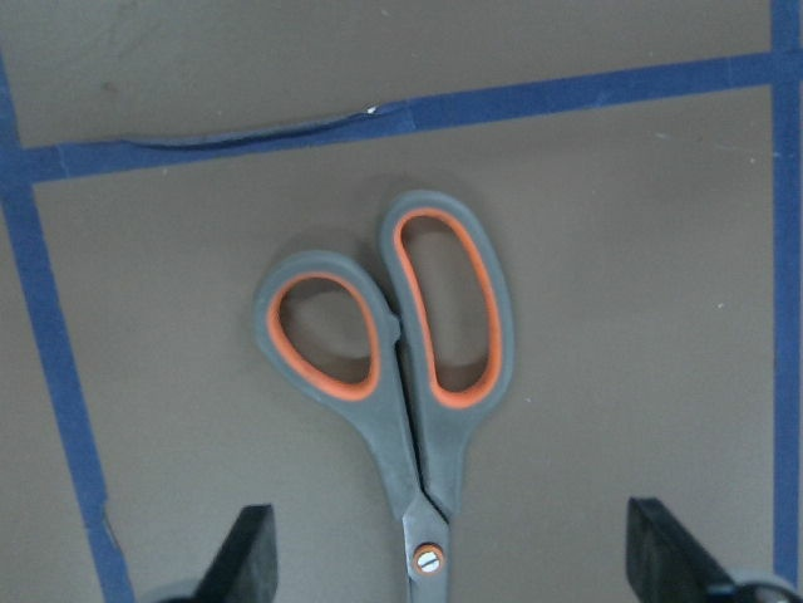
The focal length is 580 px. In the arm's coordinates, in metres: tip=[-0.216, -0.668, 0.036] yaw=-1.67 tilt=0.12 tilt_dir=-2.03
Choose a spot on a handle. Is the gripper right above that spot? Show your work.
Handle: pixel (449, 415)
Going straight down, the gripper lands at: (430, 465)
Gap right in the picture: about 0.006 m
Gap up in the picture: about 0.018 m
Picture right, in the arm's axes = (cos(yaw), sin(yaw)) = (cos(-1.67), sin(-1.67)) = (-0.099, -0.995)
Picture up, in the arm's axes = (-sin(yaw), cos(yaw)) = (0.995, -0.099)
Move = gap right * picture right + gap up * picture up = 0.006 * (-0.099, -0.995) + 0.018 * (0.995, -0.099) = (0.017, -0.008) m
Goal = tip + move = (-0.216, -0.668) + (0.017, -0.008) = (-0.199, -0.676) m
Distance to move = sqrt(0.017^2 + (-0.008)^2) = 0.019 m
Lined up (within 0.02 m)? 0.019 < 0.02, so yes
